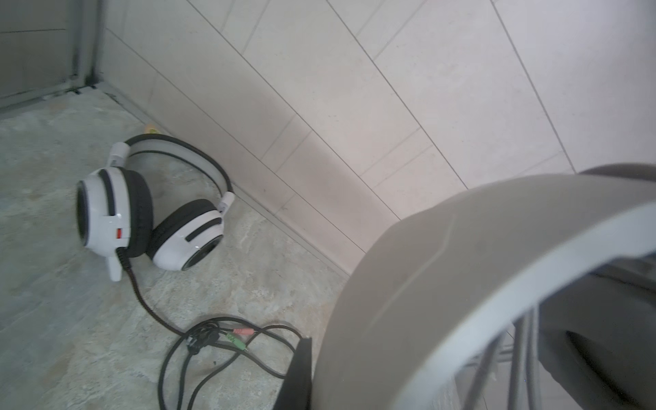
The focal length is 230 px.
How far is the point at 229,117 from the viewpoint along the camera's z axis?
0.420 metres

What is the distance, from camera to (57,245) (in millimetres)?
264

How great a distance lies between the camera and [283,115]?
0.402 metres

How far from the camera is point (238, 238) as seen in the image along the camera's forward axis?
43.0 cm

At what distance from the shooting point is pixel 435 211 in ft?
0.242

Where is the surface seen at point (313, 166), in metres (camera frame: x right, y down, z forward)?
(-0.008, -0.095, 0.455)

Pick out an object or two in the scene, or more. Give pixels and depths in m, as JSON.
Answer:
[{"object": "white headphones", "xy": [141, 213], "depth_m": 0.252}]

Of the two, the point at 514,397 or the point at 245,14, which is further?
the point at 245,14

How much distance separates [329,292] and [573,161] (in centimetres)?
47.8

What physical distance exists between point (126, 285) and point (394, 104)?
17.45 inches

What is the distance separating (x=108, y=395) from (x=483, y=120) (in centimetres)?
57.8

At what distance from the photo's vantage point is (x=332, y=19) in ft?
1.015

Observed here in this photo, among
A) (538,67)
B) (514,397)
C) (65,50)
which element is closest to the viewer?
(514,397)

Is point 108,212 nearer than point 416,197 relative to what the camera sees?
Yes

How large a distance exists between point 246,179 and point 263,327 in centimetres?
28.2

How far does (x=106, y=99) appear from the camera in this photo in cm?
38.2

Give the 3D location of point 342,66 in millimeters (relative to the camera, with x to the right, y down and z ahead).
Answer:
(38, -210, 340)

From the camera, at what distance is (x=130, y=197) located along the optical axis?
24.6 cm
